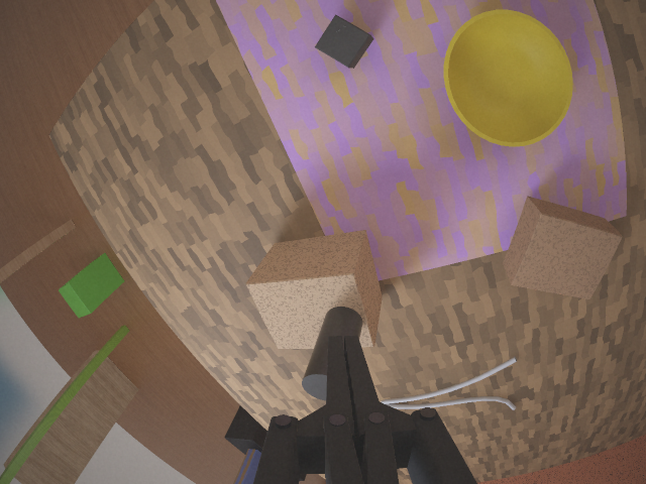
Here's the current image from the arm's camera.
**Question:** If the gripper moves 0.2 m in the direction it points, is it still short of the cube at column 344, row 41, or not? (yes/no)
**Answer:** no

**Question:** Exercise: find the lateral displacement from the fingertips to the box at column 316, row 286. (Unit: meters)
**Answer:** 0.012 m left

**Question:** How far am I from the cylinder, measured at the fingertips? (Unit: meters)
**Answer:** 0.061 m

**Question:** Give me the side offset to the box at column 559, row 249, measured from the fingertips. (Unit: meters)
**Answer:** 0.173 m right

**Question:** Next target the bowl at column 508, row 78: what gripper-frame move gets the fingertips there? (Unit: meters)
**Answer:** 0.123 m right, 0.149 m up, 0.081 m forward

